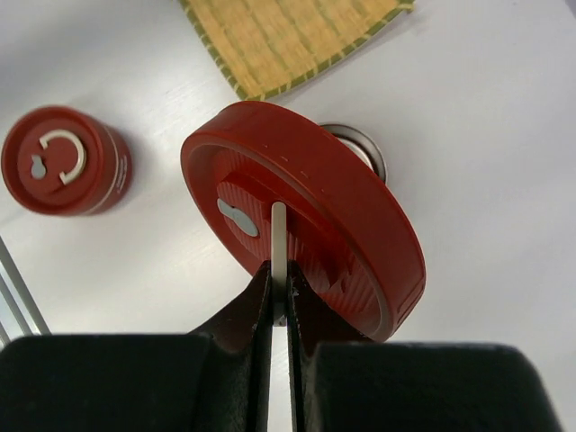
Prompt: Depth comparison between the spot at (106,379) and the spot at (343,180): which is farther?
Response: The spot at (343,180) is further away.

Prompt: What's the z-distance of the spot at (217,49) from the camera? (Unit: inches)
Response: The spot at (217,49) sits about 15.7 inches away.

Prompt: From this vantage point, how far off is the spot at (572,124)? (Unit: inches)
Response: The spot at (572,124) sits about 14.8 inches away.

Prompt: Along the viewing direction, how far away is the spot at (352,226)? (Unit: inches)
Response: Approximately 4.0 inches.

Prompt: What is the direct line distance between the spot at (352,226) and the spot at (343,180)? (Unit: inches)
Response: Around 0.5 inches.

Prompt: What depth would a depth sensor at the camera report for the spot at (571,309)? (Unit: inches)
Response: The camera is 14.8 inches from the spot at (571,309).

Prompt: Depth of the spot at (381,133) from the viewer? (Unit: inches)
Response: 15.5 inches.

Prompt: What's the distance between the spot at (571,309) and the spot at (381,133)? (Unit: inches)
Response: Just about 11.0 inches.

